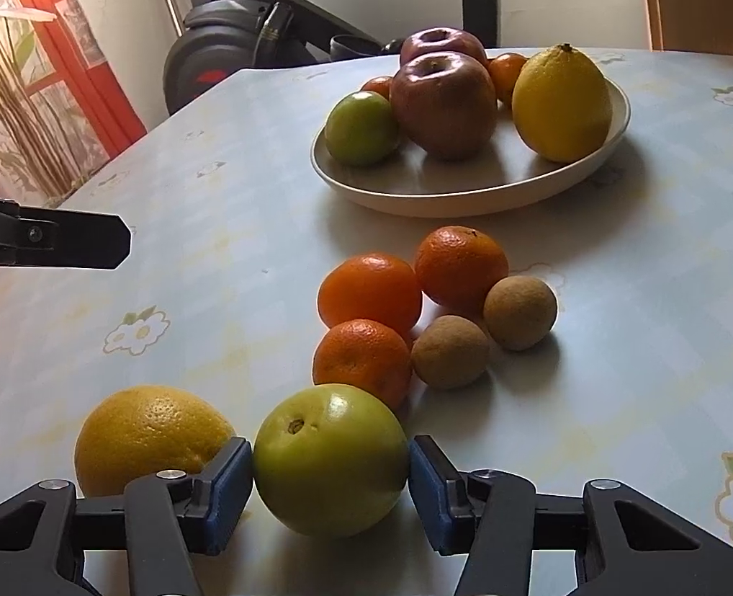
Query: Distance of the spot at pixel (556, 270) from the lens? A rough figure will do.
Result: 23 cm
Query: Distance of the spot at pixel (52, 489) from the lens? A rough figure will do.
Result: 8 cm
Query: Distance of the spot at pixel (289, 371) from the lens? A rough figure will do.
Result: 23 cm
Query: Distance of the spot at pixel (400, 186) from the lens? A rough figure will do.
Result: 31 cm
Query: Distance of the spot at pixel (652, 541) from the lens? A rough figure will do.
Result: 7 cm
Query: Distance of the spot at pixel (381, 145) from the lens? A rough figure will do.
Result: 32 cm
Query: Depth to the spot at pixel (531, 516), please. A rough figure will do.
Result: 8 cm
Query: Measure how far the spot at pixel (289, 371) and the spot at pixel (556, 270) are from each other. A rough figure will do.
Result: 12 cm
